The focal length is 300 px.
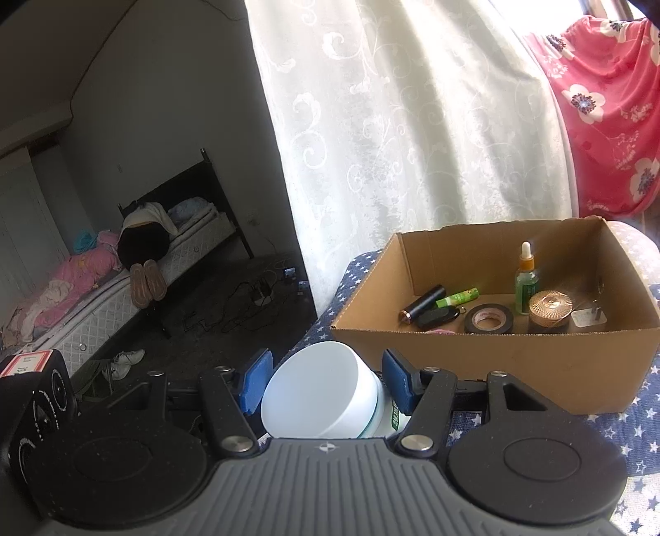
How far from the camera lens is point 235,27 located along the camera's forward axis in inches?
57.07

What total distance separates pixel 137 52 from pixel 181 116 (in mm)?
886

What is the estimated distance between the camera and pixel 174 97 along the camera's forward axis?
1.902m

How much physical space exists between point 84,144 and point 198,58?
7.051 feet

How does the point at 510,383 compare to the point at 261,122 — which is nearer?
the point at 510,383

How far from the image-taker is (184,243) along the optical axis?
1867 millimetres

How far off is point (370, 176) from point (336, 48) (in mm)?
296

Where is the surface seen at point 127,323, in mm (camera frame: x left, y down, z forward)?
(1162, 249, 1505)

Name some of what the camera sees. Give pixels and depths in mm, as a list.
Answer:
- dropper bottle (525,276): 325 mm
- gold-lidded jar (550,309): 279 mm
- white lid (321,391): 101 mm
- open cardboard box (494,363): 217 mm
- black tape roll (489,319): 360 mm
- bed (123,288): 1484 mm

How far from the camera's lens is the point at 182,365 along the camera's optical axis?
142.1 cm

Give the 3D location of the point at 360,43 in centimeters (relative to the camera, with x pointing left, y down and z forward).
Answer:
(-7.0, -50.6, 50.9)

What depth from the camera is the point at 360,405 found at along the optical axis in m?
0.095

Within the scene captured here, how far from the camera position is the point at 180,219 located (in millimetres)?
2070

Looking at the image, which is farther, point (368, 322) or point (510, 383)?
point (368, 322)

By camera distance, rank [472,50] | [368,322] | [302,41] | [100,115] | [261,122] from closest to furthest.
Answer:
[368,322] → [302,41] → [472,50] → [261,122] → [100,115]

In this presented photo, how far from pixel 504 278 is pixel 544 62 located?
1379 millimetres

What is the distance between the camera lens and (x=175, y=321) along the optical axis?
6.173 ft

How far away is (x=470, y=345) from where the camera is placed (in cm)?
22.0
